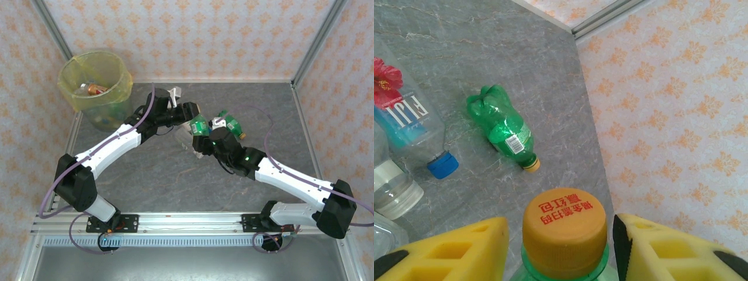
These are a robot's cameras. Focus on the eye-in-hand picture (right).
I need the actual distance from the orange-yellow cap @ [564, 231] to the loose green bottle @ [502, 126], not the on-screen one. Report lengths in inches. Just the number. 10.4
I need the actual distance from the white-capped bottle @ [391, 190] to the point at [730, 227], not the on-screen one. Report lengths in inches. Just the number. 26.9
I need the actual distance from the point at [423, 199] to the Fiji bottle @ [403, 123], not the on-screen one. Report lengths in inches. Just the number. 4.0
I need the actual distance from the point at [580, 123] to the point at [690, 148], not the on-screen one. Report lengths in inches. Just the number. 11.4
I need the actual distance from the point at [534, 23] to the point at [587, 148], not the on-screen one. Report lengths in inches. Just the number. 13.1
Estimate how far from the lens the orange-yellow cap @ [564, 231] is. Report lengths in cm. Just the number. 8.3
